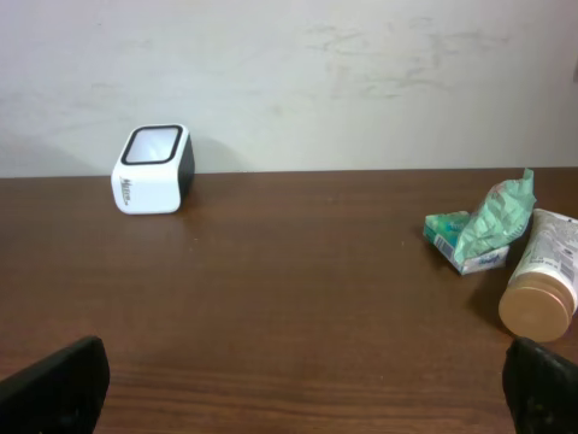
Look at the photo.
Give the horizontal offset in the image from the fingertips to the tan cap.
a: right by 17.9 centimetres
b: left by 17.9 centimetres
a
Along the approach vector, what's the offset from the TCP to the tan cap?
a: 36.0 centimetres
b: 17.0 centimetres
b
